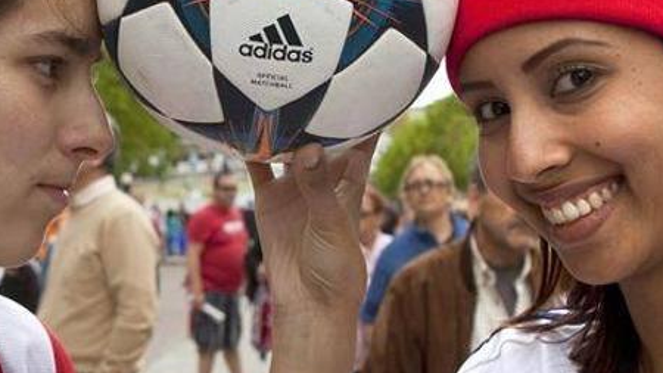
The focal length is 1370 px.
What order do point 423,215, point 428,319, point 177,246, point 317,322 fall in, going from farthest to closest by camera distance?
1. point 177,246
2. point 423,215
3. point 428,319
4. point 317,322

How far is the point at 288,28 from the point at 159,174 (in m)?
68.8

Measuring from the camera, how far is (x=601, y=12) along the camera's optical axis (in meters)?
2.17

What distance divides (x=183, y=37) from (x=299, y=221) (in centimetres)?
55

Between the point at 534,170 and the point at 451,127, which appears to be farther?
the point at 451,127

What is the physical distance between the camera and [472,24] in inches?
90.3

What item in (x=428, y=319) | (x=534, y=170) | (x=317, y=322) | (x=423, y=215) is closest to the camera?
(x=534, y=170)

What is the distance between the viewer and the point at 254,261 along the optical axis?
40.2ft

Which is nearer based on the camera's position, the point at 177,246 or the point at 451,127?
the point at 177,246

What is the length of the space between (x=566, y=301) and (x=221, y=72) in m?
0.92

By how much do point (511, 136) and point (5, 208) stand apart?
0.85 m

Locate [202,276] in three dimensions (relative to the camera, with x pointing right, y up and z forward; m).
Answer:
(-1.13, -0.79, 12.01)

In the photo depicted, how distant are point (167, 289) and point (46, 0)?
86.4ft

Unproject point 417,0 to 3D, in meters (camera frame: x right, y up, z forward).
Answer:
(0.14, 0.31, 2.28)

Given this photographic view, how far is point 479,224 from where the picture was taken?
5495mm

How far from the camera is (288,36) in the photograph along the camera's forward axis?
225 centimetres

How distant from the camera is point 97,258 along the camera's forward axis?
6581 mm

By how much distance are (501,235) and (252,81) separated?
3.26m

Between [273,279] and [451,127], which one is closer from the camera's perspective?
[273,279]

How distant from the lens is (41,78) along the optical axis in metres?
2.28

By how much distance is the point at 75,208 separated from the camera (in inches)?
266

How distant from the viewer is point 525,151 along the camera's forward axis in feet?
7.30

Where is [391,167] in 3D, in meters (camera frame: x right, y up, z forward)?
(2.74, 0.89, 63.65)
